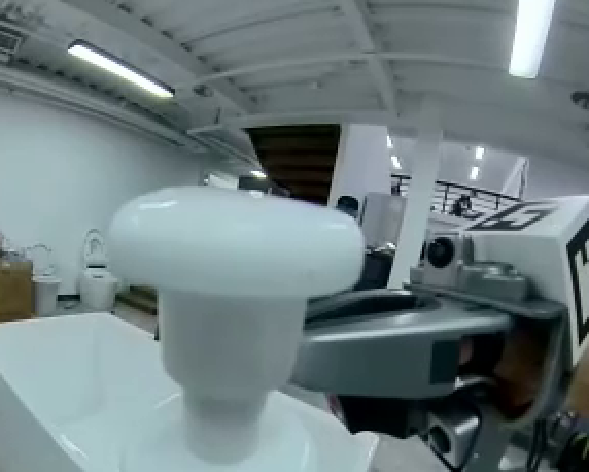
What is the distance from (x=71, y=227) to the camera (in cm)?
337.1

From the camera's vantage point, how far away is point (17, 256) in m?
2.467

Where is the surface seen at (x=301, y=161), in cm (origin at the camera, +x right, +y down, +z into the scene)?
(11.3, -103.3, 461.9)

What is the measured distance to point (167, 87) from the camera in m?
3.089

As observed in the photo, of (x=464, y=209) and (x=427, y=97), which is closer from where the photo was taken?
(x=427, y=97)

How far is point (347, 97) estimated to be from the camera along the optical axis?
3466 millimetres

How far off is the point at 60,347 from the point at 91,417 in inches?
15.43

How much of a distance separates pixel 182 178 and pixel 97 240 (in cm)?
189.4

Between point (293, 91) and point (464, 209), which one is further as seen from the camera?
point (464, 209)

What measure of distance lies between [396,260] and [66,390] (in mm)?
2861

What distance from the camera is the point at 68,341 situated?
119.0 cm

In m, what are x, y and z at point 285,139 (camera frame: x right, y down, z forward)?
(-0.098, -1.319, 4.474)

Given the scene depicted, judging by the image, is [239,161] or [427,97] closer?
[427,97]

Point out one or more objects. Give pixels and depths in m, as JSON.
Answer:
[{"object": "white bathtub", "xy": [79, 394], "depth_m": 1.126}]

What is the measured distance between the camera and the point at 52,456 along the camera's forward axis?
42.7 cm

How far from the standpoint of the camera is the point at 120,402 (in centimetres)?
117.1

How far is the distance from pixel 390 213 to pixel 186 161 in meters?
3.242

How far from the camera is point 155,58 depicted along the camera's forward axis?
3084 millimetres
